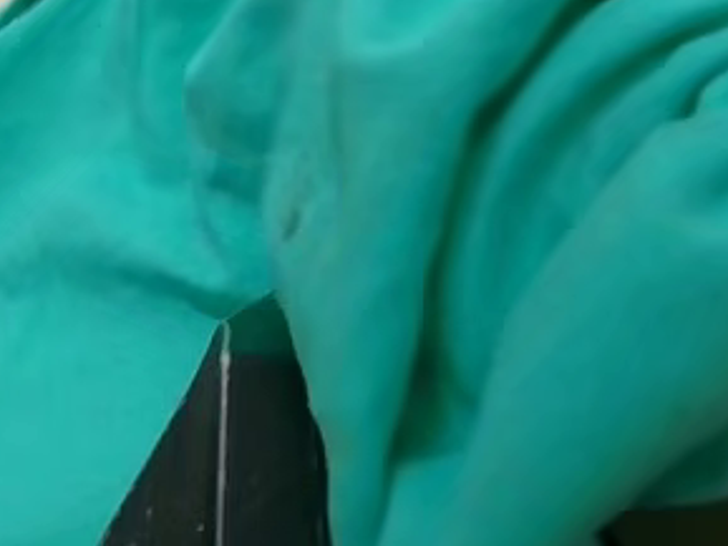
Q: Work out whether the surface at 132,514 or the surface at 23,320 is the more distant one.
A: surface at 23,320
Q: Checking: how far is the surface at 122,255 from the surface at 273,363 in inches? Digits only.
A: 2
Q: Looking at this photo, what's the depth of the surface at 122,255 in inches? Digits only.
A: 5
